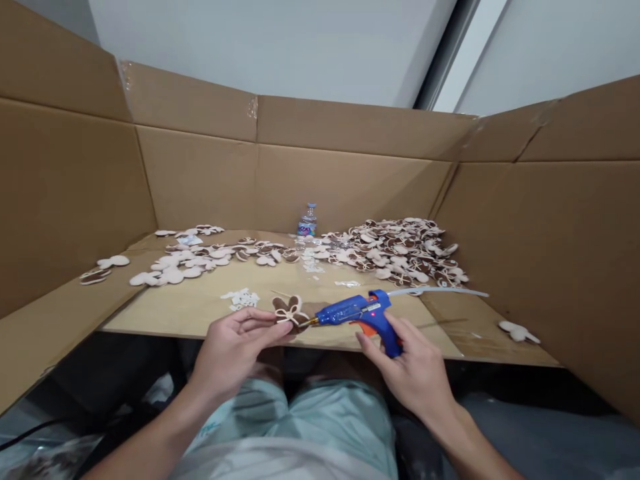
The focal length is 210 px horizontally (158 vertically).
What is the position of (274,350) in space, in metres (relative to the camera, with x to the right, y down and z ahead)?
(-0.136, 0.428, 0.608)

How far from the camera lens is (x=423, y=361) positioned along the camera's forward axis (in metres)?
0.237

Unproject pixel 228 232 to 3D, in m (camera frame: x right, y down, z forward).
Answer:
(-0.369, -0.042, 0.806)

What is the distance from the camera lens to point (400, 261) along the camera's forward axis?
0.688m

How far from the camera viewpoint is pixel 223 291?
471mm

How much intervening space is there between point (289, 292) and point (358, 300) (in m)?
0.271

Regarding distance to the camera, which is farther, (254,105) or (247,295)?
(254,105)

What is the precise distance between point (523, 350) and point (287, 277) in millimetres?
509

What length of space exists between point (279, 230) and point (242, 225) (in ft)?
0.518

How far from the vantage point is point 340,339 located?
396 mm

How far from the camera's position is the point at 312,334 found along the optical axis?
39.2cm

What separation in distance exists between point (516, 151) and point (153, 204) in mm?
1075

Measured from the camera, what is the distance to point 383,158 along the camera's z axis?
2.611ft

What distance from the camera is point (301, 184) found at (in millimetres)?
804

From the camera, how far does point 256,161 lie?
0.739 m

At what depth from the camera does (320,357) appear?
58.9 cm

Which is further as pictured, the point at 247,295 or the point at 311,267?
the point at 311,267

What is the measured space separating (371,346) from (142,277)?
1.611 feet

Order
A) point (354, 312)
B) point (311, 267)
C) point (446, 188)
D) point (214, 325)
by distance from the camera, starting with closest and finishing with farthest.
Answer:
1. point (214, 325)
2. point (354, 312)
3. point (311, 267)
4. point (446, 188)

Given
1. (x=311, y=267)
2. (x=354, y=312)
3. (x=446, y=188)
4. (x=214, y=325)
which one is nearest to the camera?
(x=214, y=325)

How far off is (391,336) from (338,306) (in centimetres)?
8.0

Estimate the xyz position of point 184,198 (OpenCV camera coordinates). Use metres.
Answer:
(-0.489, -0.199, 0.699)
